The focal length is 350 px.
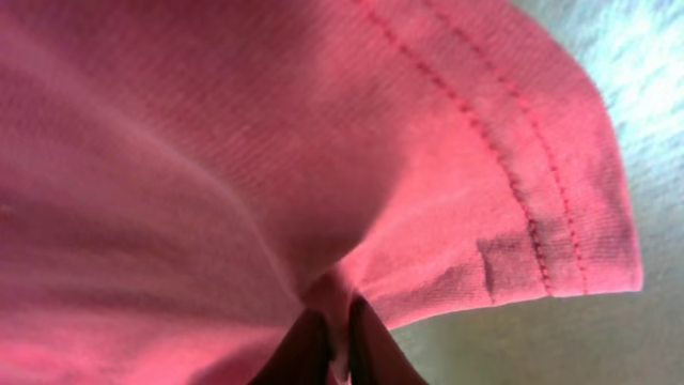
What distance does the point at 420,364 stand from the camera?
0.119 m

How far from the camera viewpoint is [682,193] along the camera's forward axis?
77 millimetres

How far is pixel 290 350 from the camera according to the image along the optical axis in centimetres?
6.5

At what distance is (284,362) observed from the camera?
0.198 ft

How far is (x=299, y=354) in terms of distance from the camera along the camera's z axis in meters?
0.063

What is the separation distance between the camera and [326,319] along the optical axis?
0.287ft
